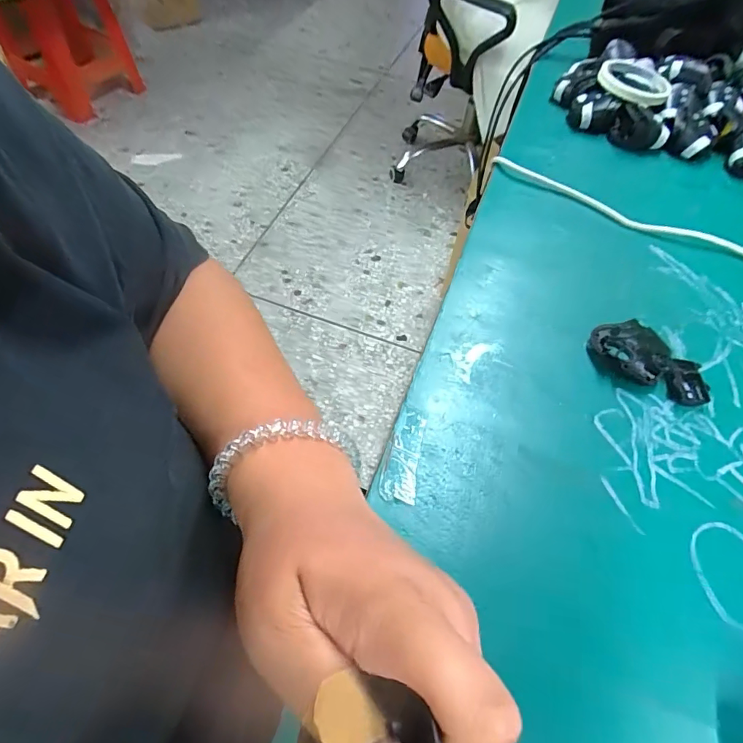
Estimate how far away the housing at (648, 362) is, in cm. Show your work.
Edge pixels: (587, 340), (709, 390)
Physical span ~ 10.7 cm
Apparent span = sqrt((709 - 587)**2 + (390 - 340)**2) = 132 px
Focal length ~ 470 px
Distance = focal length * physical span / apparent span = 470 * 10.7 / 132 = 38.1 cm
